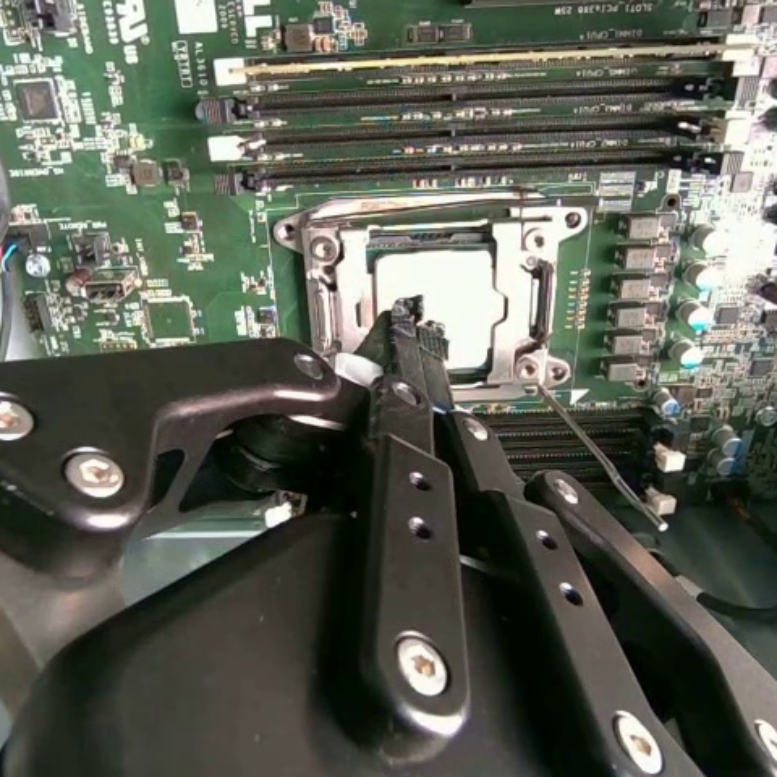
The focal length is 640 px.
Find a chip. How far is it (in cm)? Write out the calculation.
Pixel: (36, 96)
Opposite edges: (17, 103), (57, 99)
Apparent size = √((57 − 17)² + (103 − 99)²) = 40 px
True size ≈ 1.3 cm
Distance from the camera = focal length × true size / apparent size = 640 × 1.3 / 40 = 20.8 cm
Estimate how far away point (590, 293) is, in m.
0.22
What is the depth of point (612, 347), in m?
0.22
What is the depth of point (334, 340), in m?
0.22
